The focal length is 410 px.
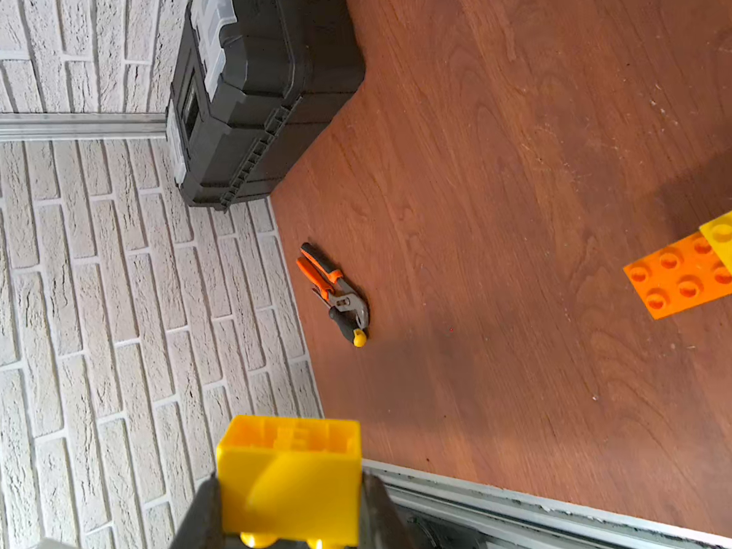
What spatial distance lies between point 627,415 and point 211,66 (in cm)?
53.5

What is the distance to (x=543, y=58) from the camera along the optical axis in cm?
36.4

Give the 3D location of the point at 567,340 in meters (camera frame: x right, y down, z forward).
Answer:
(0.164, 0.052, 0.384)

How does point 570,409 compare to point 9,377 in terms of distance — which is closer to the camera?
point 570,409

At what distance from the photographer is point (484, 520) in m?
0.487

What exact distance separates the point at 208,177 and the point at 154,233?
0.663 ft

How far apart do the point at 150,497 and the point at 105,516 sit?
2.77 inches

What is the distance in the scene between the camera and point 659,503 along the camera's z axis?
13.72 inches

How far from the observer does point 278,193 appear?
79.0 centimetres

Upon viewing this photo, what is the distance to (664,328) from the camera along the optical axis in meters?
0.328

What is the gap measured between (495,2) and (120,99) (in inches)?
27.00

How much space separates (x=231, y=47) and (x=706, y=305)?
1.568 feet

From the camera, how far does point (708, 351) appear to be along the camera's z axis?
31.1cm

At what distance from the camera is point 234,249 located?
82.6 cm

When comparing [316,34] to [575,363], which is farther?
[316,34]

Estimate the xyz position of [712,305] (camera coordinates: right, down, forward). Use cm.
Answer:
(21.5, 1.8, 30.7)

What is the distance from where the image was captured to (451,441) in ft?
1.682

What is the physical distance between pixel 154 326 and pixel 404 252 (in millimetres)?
485

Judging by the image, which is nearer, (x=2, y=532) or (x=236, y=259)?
(x=2, y=532)

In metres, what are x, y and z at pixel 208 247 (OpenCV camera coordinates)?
(-0.324, -0.051, 0.799)

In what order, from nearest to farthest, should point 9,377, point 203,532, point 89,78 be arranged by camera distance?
point 203,532, point 9,377, point 89,78

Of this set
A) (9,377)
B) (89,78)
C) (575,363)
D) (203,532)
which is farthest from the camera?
(89,78)

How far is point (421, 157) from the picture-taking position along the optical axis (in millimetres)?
487
